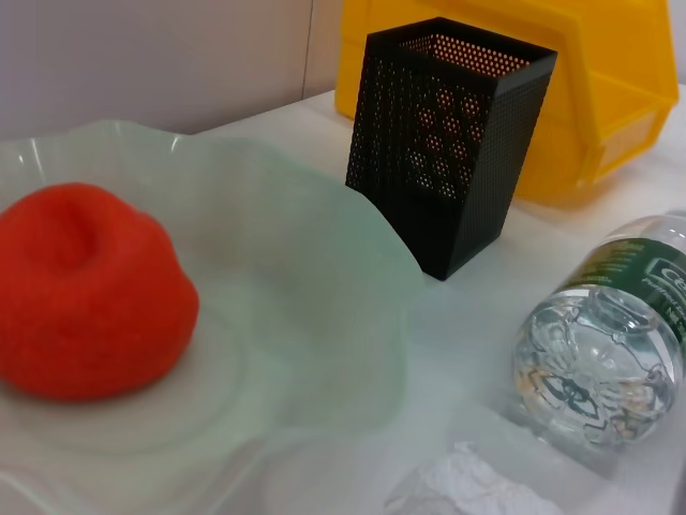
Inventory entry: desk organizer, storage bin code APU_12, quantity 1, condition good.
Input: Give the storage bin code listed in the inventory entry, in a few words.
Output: APU_12
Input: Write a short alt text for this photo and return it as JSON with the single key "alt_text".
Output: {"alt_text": "A white tabletop with a red rounded object in a pale wavy-edged dish, a black mesh holder, a yellow bin and a clear bottle lying on its side."}
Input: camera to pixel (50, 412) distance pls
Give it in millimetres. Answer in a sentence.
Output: From where the picture was taken, pixel (50, 412) is about 242 mm away.
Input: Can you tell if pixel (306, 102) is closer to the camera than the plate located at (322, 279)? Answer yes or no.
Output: no
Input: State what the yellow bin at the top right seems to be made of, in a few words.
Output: Plastic
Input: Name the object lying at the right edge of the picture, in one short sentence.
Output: It is a clear bottle with a green label.
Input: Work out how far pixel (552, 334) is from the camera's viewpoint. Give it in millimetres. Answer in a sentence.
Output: As far as I can tell, pixel (552, 334) is 248 mm from the camera.
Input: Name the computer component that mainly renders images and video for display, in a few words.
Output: The graphics processing unit (GPU)
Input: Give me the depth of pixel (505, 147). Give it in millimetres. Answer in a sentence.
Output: In camera coordinates, pixel (505, 147) has a depth of 324 mm.
